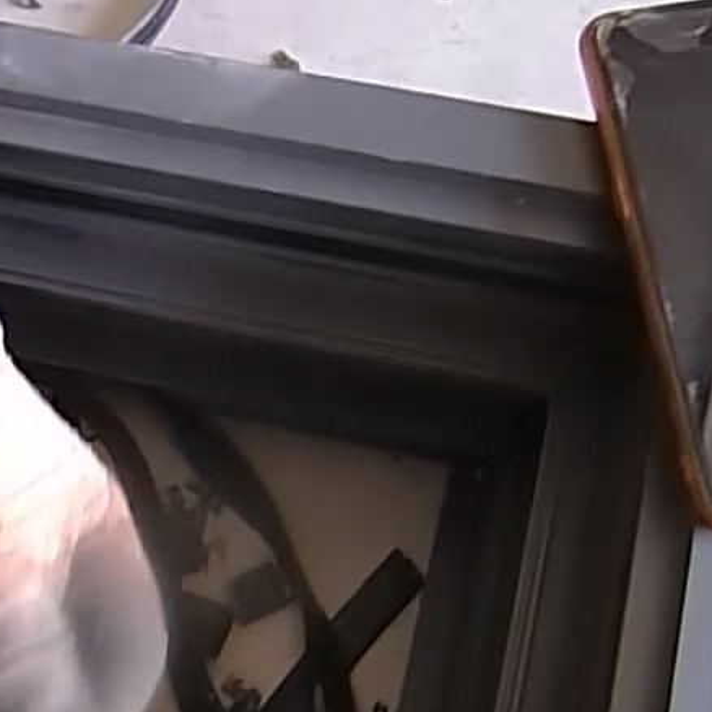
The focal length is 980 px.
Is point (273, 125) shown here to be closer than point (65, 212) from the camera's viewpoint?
Yes

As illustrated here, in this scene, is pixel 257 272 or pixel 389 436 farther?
pixel 389 436

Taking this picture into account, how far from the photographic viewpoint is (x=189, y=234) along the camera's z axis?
0.361m

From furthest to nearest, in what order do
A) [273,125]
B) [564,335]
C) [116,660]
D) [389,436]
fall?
[389,436], [564,335], [273,125], [116,660]

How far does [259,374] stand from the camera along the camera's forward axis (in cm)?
43.6

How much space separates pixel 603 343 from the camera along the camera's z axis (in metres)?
0.351

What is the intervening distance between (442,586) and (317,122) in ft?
0.857

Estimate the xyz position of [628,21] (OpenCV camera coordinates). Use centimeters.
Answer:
(7.8, -9.5, 31.2)

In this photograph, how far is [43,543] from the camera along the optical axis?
0.243 meters

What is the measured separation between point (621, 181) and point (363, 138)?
0.248ft

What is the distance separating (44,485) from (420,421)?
0.214 metres

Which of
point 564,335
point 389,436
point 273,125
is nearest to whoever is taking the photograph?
point 273,125

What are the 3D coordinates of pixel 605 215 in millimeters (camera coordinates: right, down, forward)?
(73, -39, 305)

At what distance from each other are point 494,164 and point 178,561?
272mm

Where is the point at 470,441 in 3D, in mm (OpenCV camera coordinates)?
(49, 38, 429)

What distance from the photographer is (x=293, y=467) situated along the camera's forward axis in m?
0.517

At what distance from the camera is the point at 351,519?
1.678 feet

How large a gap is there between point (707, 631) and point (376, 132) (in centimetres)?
17.2

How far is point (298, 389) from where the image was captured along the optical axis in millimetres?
435

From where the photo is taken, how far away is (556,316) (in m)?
0.356

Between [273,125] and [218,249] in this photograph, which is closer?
[273,125]

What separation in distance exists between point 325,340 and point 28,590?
0.160m

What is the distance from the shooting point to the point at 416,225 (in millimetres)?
319
